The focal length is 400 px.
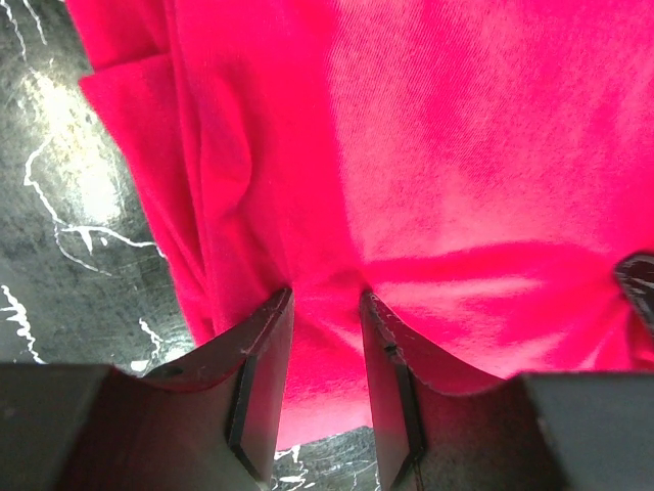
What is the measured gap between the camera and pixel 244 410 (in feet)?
0.268

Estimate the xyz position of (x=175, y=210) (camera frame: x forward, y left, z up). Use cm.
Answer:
(11.7, 4.5, 1.2)

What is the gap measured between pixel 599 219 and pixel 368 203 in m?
0.091

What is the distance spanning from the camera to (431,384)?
6.3cm

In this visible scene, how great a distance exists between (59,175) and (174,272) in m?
0.043

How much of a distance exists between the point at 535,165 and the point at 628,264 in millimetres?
67

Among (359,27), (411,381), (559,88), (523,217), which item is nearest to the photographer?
(411,381)

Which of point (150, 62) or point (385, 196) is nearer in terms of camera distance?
point (150, 62)

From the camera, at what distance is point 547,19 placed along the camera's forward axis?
0.356ft

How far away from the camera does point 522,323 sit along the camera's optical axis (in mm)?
166

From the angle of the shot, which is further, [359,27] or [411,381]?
[359,27]

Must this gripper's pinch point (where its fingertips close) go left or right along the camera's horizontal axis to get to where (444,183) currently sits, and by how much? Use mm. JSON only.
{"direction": "right", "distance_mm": 39}

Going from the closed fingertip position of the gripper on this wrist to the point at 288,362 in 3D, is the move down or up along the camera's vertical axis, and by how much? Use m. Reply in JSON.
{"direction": "down", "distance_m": 0.023}

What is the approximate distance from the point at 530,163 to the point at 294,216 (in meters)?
0.080

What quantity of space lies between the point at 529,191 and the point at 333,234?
70 mm

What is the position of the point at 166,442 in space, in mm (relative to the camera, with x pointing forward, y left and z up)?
(52, 21, -25)

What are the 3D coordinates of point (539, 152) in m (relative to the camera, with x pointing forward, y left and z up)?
(0.129, -0.069, 0.032)

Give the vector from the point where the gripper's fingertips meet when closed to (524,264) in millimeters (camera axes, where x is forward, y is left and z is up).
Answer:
(2, -77, 14)

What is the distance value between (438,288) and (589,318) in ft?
0.258

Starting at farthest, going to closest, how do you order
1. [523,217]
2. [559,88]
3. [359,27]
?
[523,217] > [559,88] > [359,27]

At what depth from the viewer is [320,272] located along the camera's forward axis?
0.135 m

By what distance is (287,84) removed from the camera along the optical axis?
10.3 centimetres

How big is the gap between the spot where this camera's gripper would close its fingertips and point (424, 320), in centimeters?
4.1

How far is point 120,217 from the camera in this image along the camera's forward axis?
12.3 cm

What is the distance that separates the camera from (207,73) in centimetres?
9.9

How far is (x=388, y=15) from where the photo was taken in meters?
0.100

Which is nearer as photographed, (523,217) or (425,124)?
(425,124)
